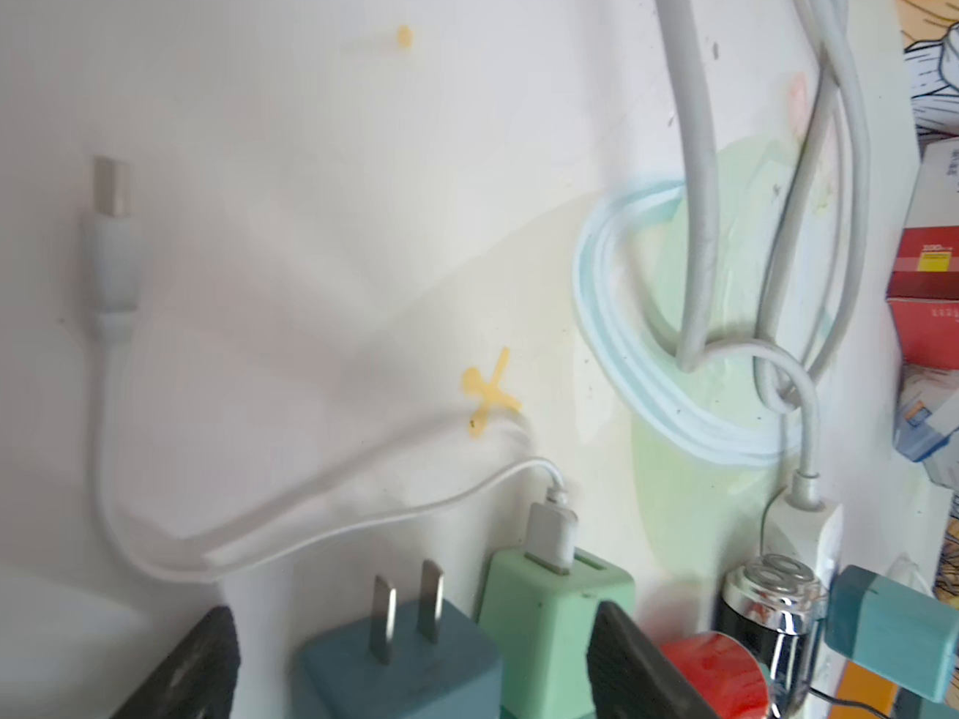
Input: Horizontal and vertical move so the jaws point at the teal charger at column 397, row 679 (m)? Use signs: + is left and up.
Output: 0.004, -0.010
